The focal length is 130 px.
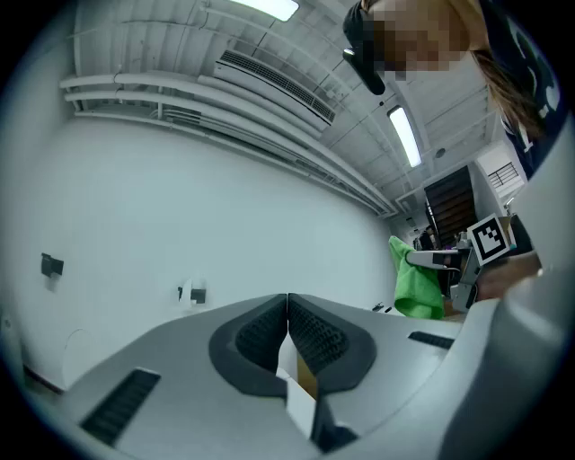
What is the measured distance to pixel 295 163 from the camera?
178.0 cm

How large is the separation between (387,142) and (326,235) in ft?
5.825

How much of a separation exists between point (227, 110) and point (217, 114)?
0.107 metres

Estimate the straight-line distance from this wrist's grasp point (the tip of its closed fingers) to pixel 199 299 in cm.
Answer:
97.5

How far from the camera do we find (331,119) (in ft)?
4.054

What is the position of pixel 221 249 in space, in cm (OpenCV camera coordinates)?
(-52.7, 16.6, 101.5)

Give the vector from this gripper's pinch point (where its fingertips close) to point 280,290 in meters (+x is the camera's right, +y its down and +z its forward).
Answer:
(-0.068, 0.501, 1.036)

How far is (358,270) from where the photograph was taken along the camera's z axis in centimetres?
181.7

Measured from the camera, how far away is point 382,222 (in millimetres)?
2952

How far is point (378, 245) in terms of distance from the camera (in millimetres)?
2428

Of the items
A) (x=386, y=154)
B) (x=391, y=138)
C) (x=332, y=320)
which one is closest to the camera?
(x=332, y=320)

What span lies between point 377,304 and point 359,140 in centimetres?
262.3

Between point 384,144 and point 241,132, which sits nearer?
point 241,132

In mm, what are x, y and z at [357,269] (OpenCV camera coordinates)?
(1011, 602, 1800)

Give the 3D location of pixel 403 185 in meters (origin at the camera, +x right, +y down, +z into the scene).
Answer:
(2.576, -0.957, 2.390)

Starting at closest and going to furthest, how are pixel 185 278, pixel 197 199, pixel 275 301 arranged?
1. pixel 275 301
2. pixel 185 278
3. pixel 197 199

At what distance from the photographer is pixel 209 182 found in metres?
1.133

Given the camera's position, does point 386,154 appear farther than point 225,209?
Yes

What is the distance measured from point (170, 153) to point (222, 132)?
611 mm

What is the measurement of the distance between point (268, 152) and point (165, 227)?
4.566ft

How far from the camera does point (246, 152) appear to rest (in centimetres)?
148.0

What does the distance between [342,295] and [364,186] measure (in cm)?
193.0

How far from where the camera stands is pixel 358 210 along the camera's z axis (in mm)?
2391

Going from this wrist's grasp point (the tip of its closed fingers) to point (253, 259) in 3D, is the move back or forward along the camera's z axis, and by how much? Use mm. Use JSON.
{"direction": "forward", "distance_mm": 1013}

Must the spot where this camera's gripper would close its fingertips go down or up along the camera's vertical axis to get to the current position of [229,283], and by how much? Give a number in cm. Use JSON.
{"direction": "down", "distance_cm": 37.1}

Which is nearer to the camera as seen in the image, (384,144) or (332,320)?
(332,320)

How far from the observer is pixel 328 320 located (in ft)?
0.219
